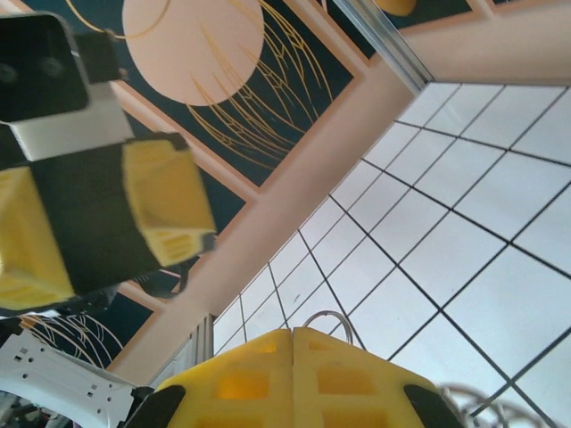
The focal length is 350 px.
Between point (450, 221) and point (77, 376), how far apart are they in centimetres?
53.9

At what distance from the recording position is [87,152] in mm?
167

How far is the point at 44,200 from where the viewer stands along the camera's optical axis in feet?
0.513

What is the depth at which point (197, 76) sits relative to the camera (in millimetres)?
677

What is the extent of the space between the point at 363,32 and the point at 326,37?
7.5 cm

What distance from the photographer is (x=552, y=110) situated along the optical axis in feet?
1.388

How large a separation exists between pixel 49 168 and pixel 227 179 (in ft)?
1.967

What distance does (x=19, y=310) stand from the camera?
13.4 centimetres

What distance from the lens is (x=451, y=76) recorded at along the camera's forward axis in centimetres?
64.7

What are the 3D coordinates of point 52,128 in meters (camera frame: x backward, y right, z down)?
(-0.163, -0.109, -0.042)

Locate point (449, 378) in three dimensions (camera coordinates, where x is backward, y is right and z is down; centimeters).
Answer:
(-33.1, 15.6, 15.3)

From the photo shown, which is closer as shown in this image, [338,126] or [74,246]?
[74,246]

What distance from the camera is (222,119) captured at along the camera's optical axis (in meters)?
0.713

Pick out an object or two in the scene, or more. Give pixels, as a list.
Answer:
- keyring [333, 313]

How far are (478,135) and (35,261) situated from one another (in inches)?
21.18

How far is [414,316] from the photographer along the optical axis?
1.325ft

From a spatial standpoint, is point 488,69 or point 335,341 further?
point 488,69
